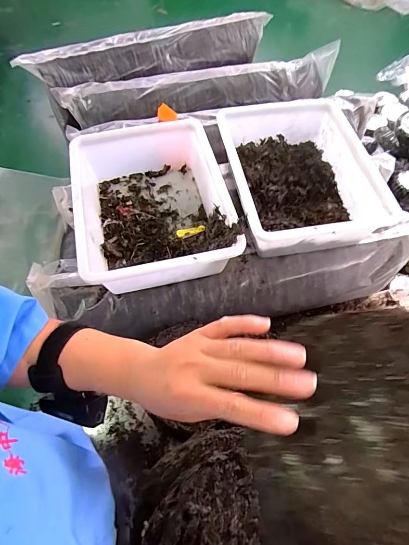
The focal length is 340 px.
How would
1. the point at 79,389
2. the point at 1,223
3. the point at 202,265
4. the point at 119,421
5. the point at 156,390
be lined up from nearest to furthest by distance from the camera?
the point at 156,390 → the point at 79,389 → the point at 202,265 → the point at 119,421 → the point at 1,223

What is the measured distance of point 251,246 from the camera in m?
0.699

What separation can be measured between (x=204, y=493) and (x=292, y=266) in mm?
471

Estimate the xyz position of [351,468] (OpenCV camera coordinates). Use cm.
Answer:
(10.0, 13.3, 23.2)

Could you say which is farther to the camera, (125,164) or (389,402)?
(125,164)

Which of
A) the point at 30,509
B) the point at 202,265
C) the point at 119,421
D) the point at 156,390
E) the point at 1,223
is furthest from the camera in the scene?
the point at 1,223

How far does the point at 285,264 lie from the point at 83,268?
38.6 cm

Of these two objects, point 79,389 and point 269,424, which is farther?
point 79,389

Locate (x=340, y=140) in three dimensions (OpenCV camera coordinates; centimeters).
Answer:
(29.6, -28.8, 74.1)

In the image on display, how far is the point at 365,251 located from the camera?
717 mm

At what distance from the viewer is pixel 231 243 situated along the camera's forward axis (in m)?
0.580

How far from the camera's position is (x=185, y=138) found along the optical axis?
2.416 feet

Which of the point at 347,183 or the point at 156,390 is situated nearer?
the point at 156,390

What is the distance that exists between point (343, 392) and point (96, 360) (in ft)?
0.697

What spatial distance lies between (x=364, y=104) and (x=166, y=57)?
0.601 meters

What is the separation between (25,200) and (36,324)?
3.231 ft

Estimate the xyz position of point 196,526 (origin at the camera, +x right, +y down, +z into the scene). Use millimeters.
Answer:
(-8, 228, 306)

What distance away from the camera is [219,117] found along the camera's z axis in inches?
30.15

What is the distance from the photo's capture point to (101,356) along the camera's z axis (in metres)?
0.318

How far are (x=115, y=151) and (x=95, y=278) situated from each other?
0.327 m

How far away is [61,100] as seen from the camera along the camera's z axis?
90.9cm

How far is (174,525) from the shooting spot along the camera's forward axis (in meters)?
0.308

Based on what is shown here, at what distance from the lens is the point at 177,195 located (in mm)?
759
